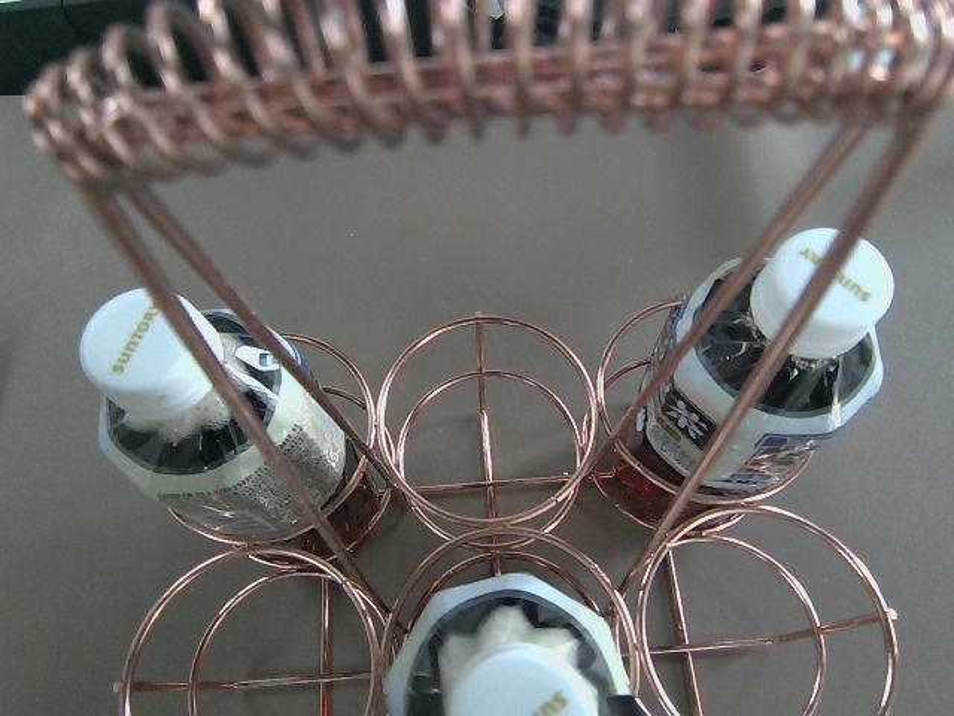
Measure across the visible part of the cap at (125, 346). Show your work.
Real size: about 3.3 cm
Edge pixels: (99, 309), (174, 415)
Size in pixels = sqrt((174 - 99)^2 + (415 - 309)^2) = 130 px
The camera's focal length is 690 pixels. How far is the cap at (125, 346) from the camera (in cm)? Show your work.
Depth = focal length * real size / size in pixels = 690 * 3.3 / 130 = 17.5 cm
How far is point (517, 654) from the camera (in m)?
0.16
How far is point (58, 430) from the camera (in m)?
0.39
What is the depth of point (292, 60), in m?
0.07
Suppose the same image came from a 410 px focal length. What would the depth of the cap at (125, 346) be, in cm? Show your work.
Depth = focal length * real size / size in pixels = 410 * 3.3 / 130 = 10.4 cm
